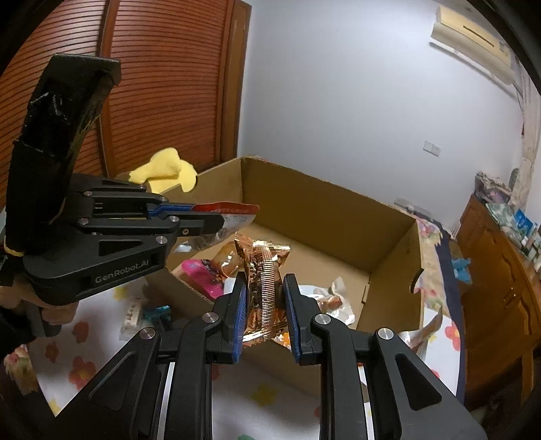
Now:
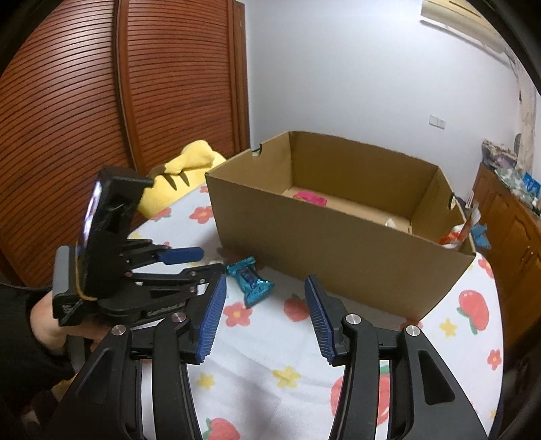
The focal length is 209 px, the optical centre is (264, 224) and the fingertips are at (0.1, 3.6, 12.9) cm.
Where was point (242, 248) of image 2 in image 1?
[165, 293]
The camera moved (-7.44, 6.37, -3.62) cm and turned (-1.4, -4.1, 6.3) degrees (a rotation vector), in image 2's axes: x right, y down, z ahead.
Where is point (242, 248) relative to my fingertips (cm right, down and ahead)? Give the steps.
Same point in image 1: (165, 293)
Lens distortion: too large to triangulate
Depth by eye ≈ 28.4 cm
Right of the camera = (x − centre x) × depth / focal length = (242 − 264) × 28.4 / 209 = -3.0 cm
Down from the camera = (y − centre y) × depth / focal length = (248 − 224) × 28.4 / 209 = 3.3 cm
Offset = (right, down, depth) − fingertips = (-3.0, 3.3, 28.4) − (0.1, 3.6, 12.9) = (-3.1, -0.3, 15.5) cm
Between the fingers? no
